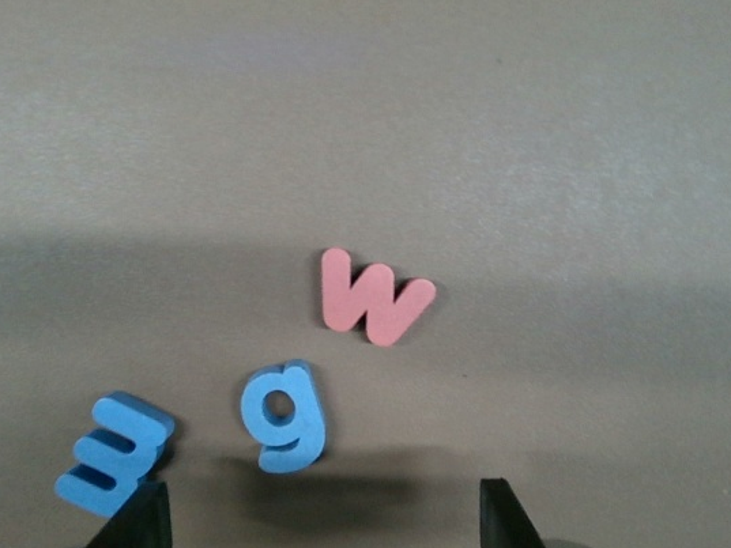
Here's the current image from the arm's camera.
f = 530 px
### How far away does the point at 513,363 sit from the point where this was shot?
about 173 millimeters

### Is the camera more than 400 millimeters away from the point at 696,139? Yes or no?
no

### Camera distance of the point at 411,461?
about 174 millimeters

